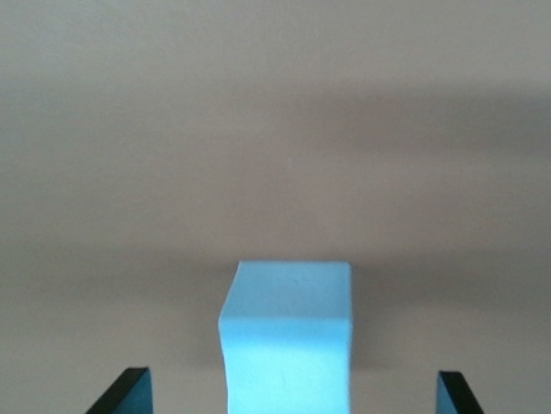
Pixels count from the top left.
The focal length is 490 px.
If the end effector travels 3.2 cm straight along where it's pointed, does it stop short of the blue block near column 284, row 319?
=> yes
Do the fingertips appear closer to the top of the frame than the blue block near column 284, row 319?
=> No.
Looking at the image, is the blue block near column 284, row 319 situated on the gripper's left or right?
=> In this image, the blue block near column 284, row 319 sits on the gripper's left.
